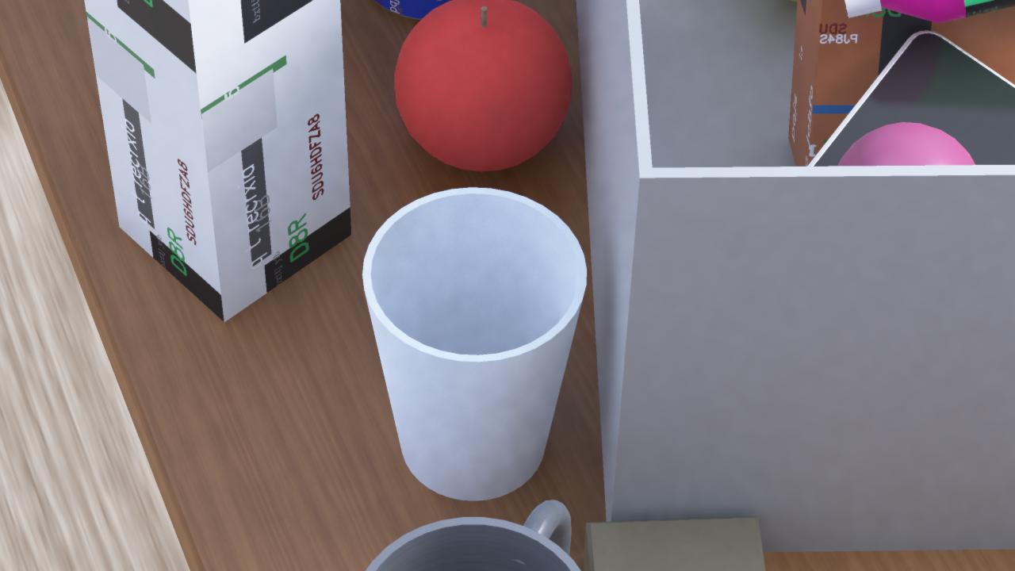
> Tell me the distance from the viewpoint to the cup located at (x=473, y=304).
102.2 centimetres
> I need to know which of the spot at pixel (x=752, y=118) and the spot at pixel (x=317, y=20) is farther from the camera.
The spot at pixel (x=752, y=118)
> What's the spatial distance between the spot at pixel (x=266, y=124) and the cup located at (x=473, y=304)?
10.7 centimetres
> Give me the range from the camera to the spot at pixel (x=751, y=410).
93.7 centimetres
